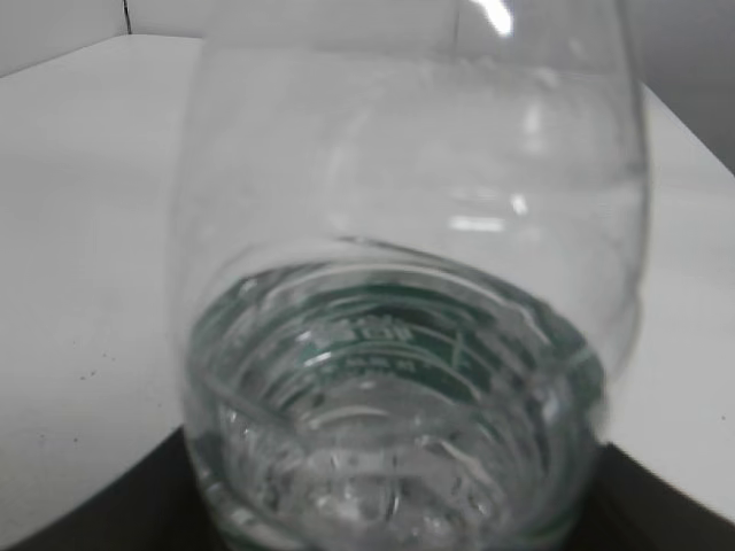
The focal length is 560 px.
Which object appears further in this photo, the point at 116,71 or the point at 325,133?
the point at 116,71

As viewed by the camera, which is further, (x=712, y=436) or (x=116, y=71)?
(x=116, y=71)

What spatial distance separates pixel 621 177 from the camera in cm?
36.8

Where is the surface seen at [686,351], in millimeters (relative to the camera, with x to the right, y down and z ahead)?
(128, 38, 229)

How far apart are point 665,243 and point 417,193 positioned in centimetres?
13.6

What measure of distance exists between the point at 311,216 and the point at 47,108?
260mm

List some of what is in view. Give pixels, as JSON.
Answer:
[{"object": "bottle", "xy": [402, 288]}]

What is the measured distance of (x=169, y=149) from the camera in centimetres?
37.6

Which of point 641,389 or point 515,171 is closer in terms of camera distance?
point 641,389

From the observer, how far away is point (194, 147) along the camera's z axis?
1.238ft

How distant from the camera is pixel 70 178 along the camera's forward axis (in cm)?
33.4

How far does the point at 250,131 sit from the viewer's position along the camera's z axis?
0.401 meters

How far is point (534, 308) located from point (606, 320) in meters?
0.031

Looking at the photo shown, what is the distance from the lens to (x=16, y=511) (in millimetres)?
156

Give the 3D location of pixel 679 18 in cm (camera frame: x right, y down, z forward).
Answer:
(30.7, -23.4, 56.0)

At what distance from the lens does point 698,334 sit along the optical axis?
0.784 ft

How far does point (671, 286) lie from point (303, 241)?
0.177m

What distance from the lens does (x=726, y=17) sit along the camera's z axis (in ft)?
1.796
